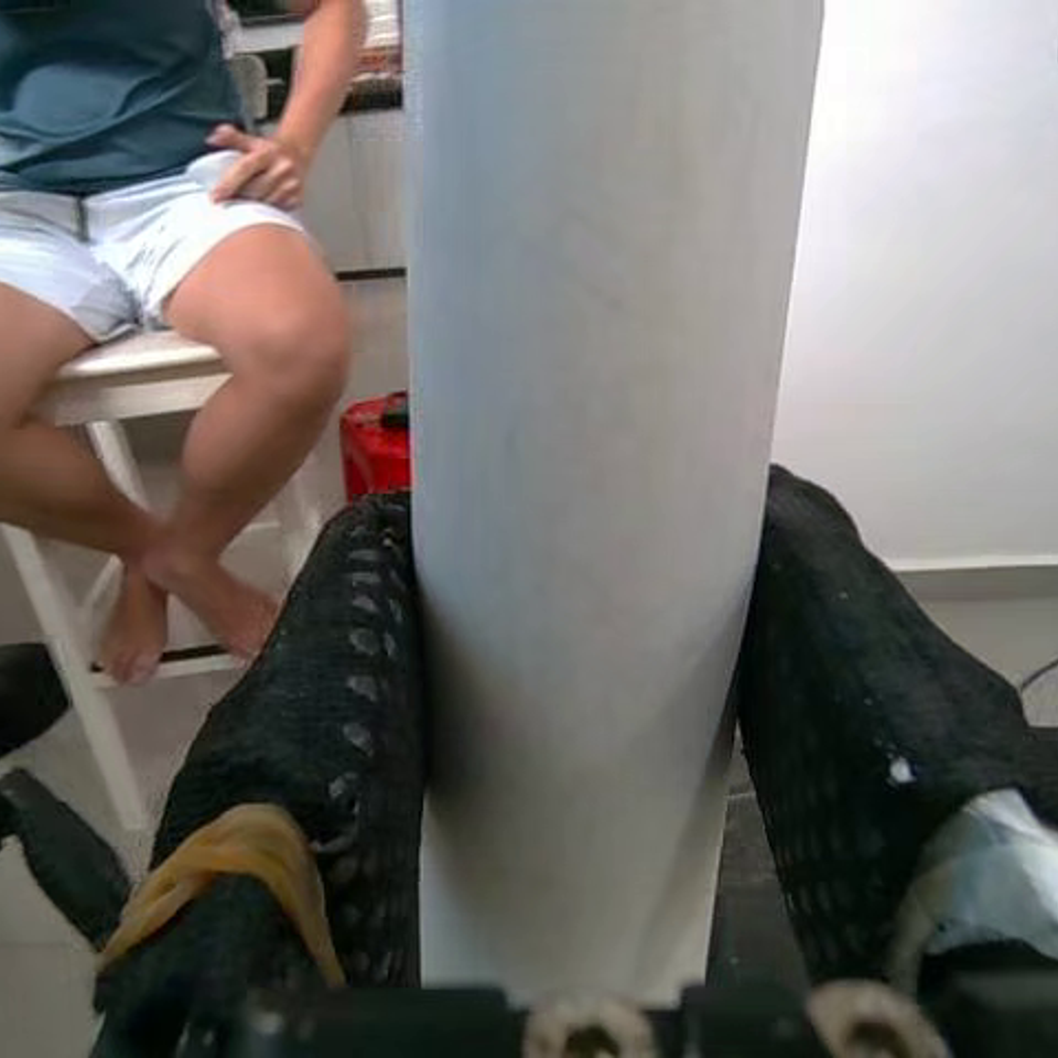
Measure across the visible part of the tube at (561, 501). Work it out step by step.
True size ~ 2.9 cm
Endpoints: (413, 501), (763, 501)
Apparent size = 763 - 413 = 350 px
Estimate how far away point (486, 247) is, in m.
0.064
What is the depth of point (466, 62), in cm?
6.1
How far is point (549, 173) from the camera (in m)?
0.060
